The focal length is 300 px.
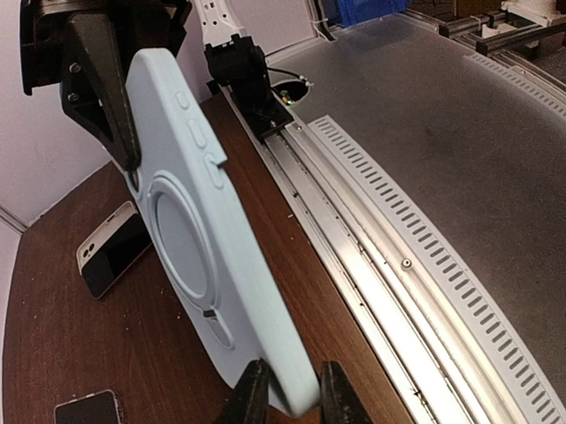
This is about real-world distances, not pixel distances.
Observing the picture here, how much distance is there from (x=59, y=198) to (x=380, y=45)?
0.922 metres

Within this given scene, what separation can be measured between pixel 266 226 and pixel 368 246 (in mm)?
131

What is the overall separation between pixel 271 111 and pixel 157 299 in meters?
0.356

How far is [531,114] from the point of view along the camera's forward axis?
0.345 m

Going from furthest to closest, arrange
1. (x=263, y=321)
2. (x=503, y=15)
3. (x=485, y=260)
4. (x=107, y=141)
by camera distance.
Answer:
(x=503, y=15)
(x=485, y=260)
(x=107, y=141)
(x=263, y=321)

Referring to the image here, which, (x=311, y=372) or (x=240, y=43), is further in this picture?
(x=240, y=43)

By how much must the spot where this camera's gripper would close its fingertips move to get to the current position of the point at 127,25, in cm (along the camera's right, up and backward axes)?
(-8.2, 15.1, -1.8)

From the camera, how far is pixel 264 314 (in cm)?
8.3

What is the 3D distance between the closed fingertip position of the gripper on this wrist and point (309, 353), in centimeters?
19.8

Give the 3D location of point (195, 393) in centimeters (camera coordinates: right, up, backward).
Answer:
(-10.4, -18.8, -27.7)

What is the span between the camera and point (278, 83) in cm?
56.4

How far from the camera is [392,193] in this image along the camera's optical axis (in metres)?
0.347

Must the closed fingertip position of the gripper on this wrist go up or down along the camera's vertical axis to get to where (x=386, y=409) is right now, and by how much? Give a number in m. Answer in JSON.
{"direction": "down", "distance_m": 0.117}

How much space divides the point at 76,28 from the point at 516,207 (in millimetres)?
416

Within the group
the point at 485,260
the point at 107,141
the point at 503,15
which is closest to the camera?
the point at 107,141

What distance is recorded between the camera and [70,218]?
545mm

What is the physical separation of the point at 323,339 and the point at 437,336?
0.112 metres

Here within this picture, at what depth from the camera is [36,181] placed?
605 millimetres

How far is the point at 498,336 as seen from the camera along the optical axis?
0.222 metres

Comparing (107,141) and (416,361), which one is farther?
(416,361)

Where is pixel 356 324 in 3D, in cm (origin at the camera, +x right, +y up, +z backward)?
(6.6, -10.2, -27.9)

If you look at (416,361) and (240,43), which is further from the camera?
(240,43)

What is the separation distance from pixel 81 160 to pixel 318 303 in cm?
70.7

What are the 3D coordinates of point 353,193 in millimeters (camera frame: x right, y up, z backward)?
(78, 36, -363)

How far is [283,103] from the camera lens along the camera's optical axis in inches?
20.38

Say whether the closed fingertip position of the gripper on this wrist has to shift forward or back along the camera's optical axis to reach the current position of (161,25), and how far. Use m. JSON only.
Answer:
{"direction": "forward", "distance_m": 0.025}

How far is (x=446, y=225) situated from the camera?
11.90 inches
